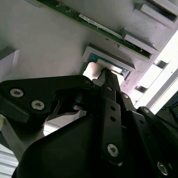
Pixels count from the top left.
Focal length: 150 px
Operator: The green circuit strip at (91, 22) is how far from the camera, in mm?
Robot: 132 millimeters.
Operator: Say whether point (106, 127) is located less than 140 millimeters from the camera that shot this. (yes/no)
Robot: Yes.
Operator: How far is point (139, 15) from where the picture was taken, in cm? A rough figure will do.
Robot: 14 centimeters.
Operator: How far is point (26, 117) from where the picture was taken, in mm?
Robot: 71 millimeters.
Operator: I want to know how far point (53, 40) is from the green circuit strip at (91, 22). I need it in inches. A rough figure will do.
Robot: 2 inches.
